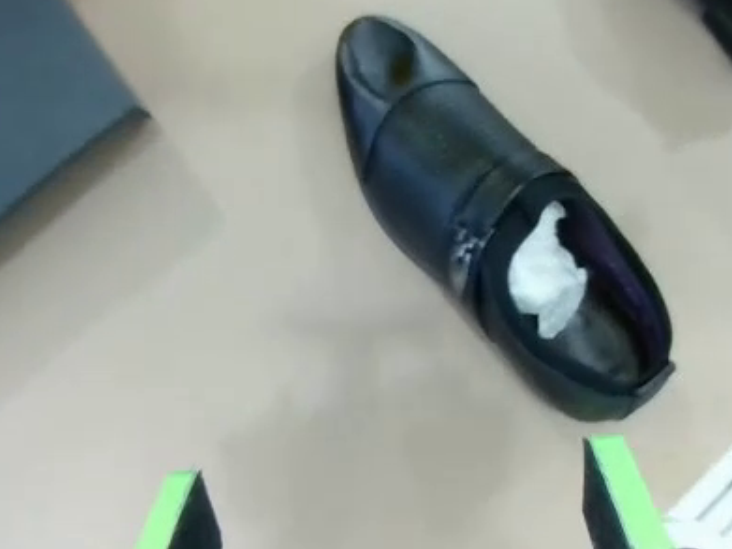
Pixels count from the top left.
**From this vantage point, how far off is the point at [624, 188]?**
16.4 in.

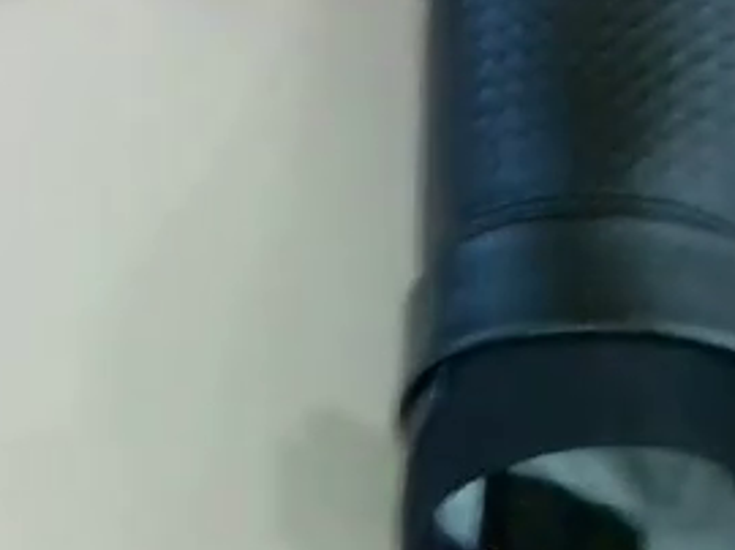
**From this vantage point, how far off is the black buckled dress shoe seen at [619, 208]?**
6.3 in.

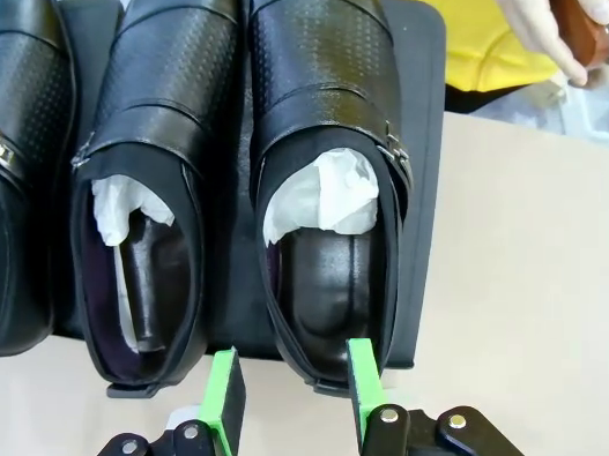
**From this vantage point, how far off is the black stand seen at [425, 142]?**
10.3 in.

